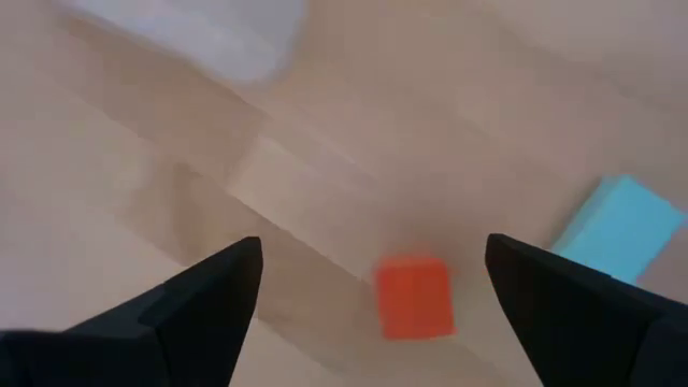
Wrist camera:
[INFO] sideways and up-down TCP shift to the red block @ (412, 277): Right: 2.2cm and down: 4.1cm
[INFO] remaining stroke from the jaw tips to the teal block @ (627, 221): 3.3cm
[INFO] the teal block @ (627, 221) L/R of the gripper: Right
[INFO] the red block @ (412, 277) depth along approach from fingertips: 4.2cm
